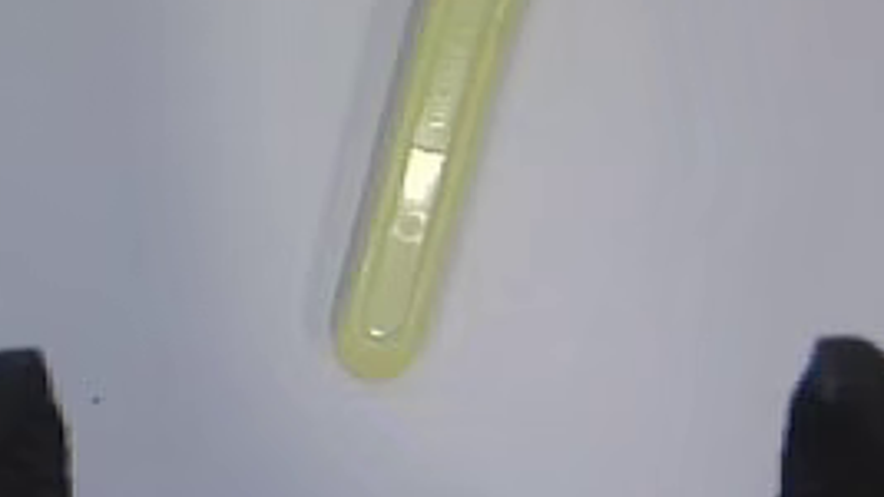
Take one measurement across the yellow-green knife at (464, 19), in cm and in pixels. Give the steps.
True size ≈ 1.6 cm
Endpoints: (417, 7), (510, 32)
Apparent size = √((510 − 417)² + (32 − 7)²) = 96 px
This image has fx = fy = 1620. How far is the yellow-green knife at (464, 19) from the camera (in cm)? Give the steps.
Depth = focal length × true size ÷ apparent size = 1620 × 1.6 ÷ 96 = 27.0 cm
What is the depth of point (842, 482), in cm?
10.2
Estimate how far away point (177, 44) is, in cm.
28.4
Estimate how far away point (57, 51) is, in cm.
28.3
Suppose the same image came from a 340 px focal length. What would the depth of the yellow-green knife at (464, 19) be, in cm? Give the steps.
Depth = focal length × true size ÷ apparent size = 340 × 1.6 ÷ 96 = 5.7 cm
